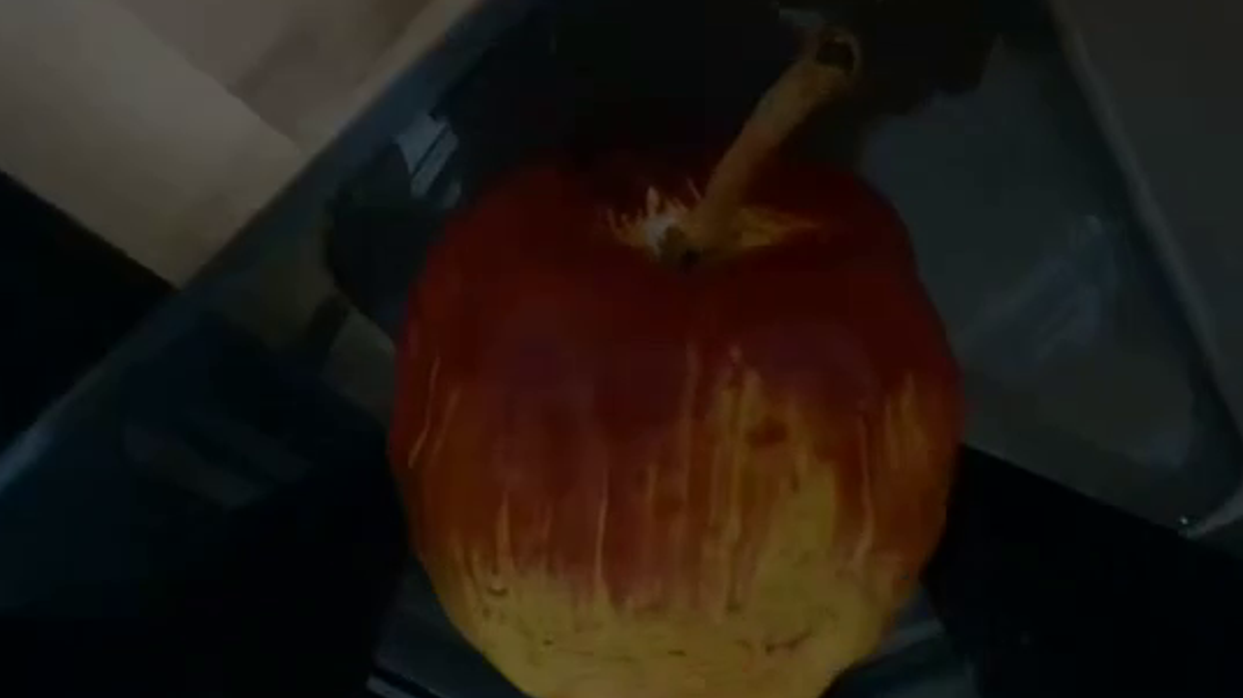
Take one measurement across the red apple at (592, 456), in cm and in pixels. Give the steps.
True span ≈ 6.5 cm
Edge pixels: (393, 460), (956, 450)
Span in the image = sqrt((956 - 393)^2 + (460 - 450)^2) = 563 px
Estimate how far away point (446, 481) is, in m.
0.084
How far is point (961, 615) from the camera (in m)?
0.091
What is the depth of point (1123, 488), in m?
0.152
